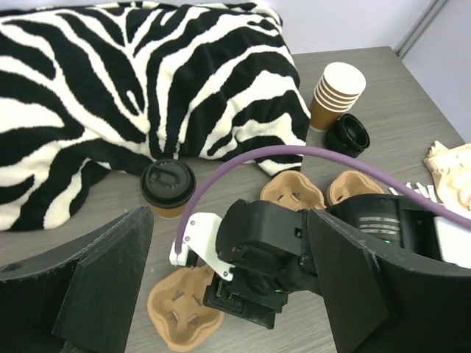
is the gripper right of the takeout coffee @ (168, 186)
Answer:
yes
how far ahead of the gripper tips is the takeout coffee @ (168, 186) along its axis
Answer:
about 0.199 m
